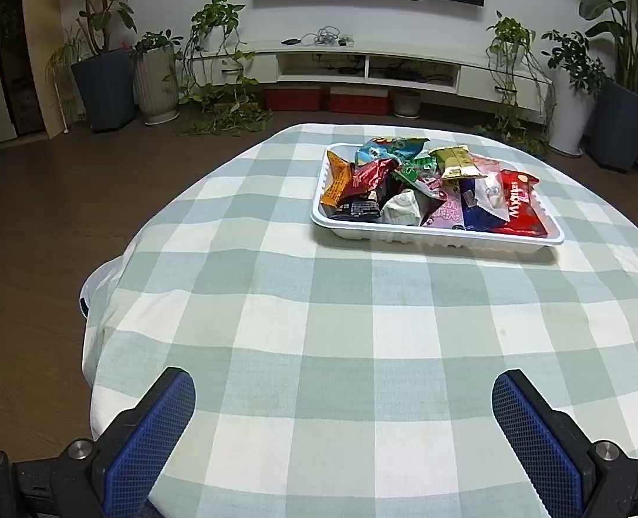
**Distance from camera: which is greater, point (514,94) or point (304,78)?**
Point (304,78).

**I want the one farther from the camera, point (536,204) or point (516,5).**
Point (516,5).

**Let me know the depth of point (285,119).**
1.91 m.

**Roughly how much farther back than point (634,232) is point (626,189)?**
1.10 m.

